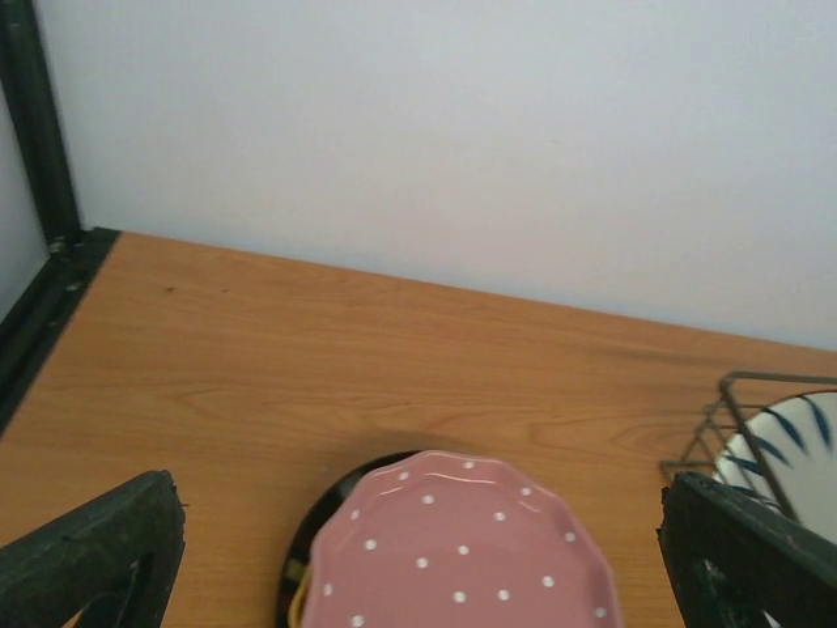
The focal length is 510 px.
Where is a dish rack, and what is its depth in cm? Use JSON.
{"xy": [760, 389], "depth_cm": 63.8}
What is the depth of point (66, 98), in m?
0.455
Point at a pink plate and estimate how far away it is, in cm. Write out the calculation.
Location: (442, 539)
Opposite edges: (315, 539), (590, 539)
Apparent size = 590 - 315 = 275 px
Real size ≈ 18.4 cm
Depth = focal length × real size / apparent size = 510 × 18.4 / 275 = 34.1 cm
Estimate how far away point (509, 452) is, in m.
0.464
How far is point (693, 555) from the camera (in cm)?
8.3
